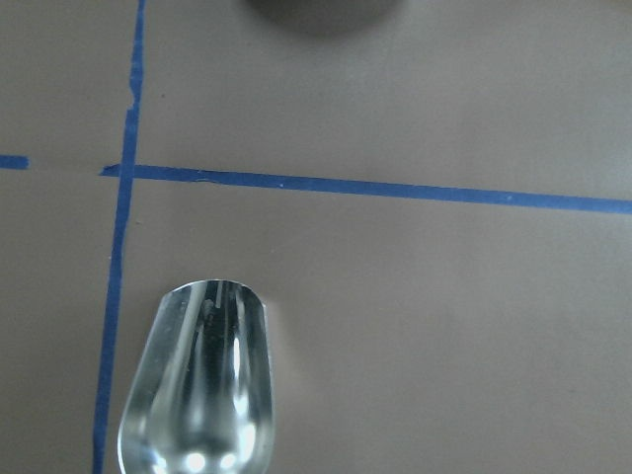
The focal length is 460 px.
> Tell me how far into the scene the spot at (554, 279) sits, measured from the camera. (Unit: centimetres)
34cm
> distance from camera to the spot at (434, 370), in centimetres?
34cm
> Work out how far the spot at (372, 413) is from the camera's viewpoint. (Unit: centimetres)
33cm
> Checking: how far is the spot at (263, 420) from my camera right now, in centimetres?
32cm
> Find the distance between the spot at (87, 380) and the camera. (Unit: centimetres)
33cm
